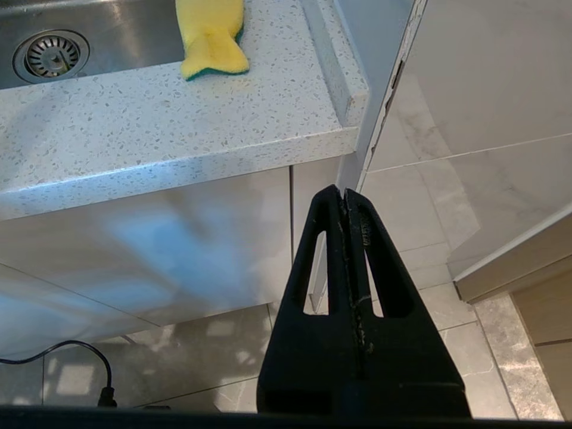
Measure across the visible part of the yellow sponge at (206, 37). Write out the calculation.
Physical size ≈ 4.9 cm
Edge pixels: (181, 40), (239, 35)
Apparent size = √((239 - 181)² + (40 - 35)²) = 58 px
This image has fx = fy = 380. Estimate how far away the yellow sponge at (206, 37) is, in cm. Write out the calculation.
Depth = focal length × physical size / apparent size = 380 × 4.9 / 58 = 32.1 cm
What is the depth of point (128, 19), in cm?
67.5
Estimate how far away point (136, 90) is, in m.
0.311
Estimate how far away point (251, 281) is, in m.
0.766
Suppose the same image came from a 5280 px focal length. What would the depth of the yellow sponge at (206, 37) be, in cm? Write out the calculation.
Depth = focal length × physical size / apparent size = 5280 × 4.9 / 58 = 446.1 cm
